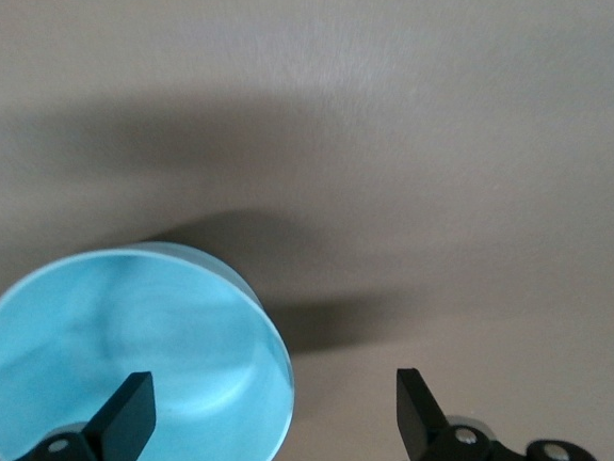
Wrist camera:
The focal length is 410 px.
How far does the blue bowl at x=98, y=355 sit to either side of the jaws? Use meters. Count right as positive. -0.088
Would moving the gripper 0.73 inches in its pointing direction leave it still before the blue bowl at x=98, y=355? yes
